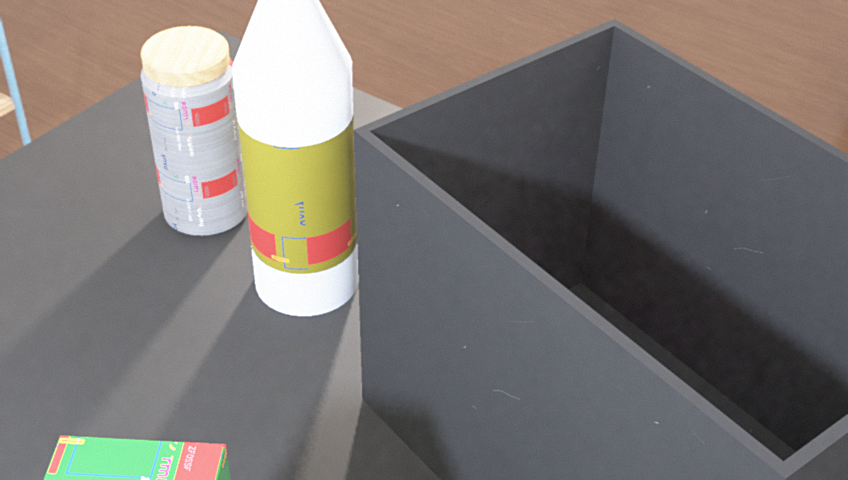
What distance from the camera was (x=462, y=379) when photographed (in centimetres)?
67.6

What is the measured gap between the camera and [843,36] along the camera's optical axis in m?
2.641

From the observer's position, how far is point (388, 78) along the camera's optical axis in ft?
8.179

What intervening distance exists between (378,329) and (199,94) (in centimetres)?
22.7

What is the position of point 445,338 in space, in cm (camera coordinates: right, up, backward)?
(1.2, -5.5, -67.2)

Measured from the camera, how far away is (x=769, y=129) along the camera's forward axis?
679mm

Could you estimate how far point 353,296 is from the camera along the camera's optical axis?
0.880 m

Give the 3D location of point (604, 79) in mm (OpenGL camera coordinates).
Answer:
(116, 103, -772)

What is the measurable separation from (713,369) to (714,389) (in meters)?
0.015

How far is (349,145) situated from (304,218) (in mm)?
58

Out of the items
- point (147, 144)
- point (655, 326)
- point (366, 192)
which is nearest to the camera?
point (366, 192)

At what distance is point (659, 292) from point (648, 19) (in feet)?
6.464

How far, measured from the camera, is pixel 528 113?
0.742 metres

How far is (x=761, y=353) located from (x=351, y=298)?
0.293 meters

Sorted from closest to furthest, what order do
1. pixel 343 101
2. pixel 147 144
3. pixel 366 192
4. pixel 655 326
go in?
pixel 366 192
pixel 343 101
pixel 655 326
pixel 147 144

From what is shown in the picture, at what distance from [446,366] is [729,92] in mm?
226

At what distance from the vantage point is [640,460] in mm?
562

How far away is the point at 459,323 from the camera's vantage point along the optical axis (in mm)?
652

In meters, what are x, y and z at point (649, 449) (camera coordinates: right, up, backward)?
(0.103, -0.096, -0.553)

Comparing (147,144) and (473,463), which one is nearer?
(473,463)

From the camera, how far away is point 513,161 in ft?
2.487

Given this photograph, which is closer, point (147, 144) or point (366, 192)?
point (366, 192)
